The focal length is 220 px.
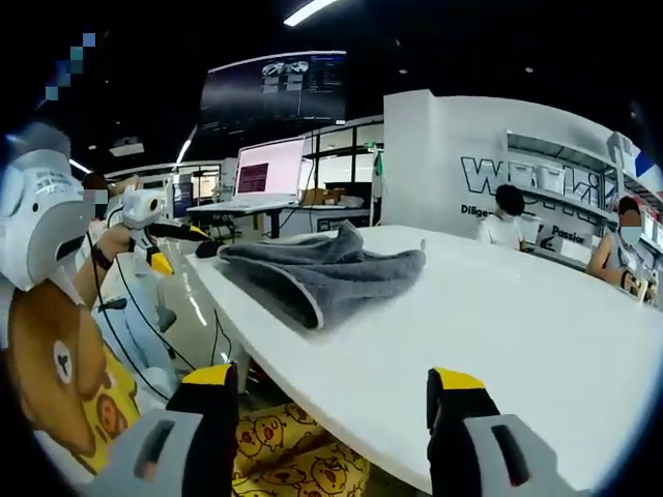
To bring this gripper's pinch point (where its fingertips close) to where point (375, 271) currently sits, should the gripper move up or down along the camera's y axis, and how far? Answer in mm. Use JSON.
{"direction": "up", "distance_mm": 46}

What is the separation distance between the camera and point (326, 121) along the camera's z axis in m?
0.668

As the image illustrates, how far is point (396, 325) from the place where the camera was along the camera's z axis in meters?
0.271

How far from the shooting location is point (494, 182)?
218.5cm

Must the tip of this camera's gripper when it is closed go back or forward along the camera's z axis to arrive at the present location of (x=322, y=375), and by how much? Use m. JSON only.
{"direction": "forward", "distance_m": 0.058}

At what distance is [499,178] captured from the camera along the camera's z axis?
212.4cm

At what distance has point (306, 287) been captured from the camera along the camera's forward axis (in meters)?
0.256

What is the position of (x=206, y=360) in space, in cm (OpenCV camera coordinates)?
(-77.2, 57.5, 107.2)

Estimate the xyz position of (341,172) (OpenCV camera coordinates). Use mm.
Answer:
(161, -2004, 4347)

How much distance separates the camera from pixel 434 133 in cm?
240.7

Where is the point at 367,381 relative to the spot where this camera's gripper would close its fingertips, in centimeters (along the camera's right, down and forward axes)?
(1.9, 5.1, 5.2)

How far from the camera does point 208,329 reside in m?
1.371

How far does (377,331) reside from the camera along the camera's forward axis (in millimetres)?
257

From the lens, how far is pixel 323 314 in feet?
0.795

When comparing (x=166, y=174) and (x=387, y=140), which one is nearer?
(x=387, y=140)

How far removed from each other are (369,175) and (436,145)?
165.7 centimetres

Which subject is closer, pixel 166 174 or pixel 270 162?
pixel 270 162

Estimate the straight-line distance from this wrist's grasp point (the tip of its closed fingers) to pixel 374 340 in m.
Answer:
0.124

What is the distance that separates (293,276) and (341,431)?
191 mm

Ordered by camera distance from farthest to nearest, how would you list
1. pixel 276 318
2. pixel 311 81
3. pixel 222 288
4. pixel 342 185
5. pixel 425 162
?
pixel 342 185
pixel 425 162
pixel 311 81
pixel 222 288
pixel 276 318

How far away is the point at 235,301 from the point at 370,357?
0.220 metres

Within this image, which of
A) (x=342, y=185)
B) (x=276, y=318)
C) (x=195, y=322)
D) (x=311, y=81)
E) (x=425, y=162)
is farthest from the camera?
(x=342, y=185)

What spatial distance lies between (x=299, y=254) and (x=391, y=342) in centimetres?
26.5

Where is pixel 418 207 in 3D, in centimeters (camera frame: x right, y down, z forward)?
(118.8, -82.8, 283.9)

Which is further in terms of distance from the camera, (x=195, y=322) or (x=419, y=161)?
(x=419, y=161)

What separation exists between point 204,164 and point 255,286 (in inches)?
250.02

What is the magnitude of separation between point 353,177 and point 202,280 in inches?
167.88
